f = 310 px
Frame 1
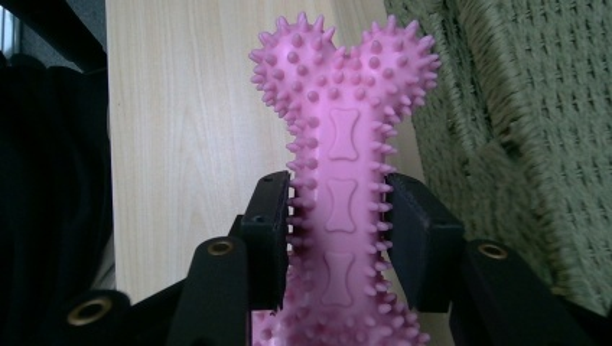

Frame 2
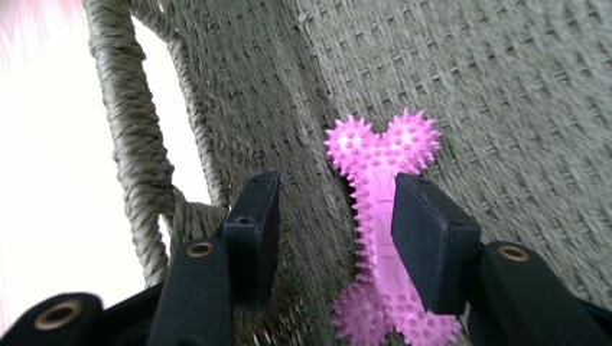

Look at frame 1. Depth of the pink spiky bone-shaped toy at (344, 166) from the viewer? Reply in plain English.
About 0.077 m.

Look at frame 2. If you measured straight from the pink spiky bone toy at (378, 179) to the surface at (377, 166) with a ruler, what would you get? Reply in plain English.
0.007 m

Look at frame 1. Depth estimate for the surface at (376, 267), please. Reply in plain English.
About 0.075 m from the camera.

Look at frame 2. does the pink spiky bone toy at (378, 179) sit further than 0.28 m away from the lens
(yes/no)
No

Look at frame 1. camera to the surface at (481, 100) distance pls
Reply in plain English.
Roughly 0.227 m from the viewpoint.

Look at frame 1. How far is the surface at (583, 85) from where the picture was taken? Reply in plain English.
The camera is 0.221 m from the surface at (583, 85).

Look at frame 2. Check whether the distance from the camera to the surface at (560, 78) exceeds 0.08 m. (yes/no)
Yes

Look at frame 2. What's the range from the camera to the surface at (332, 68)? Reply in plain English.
That's 0.198 m.

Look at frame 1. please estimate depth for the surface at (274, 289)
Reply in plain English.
I'd estimate 0.069 m.

